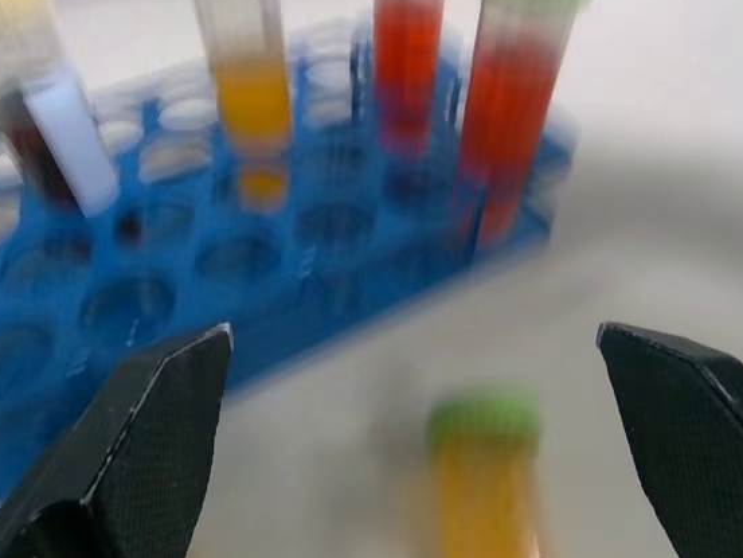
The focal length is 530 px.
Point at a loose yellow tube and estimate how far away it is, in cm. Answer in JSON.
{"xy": [487, 510], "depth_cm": 14.2}
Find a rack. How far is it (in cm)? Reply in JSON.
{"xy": [59, 361], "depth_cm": 14.9}
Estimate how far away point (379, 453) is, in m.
0.173
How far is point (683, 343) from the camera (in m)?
0.082
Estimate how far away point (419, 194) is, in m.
0.194
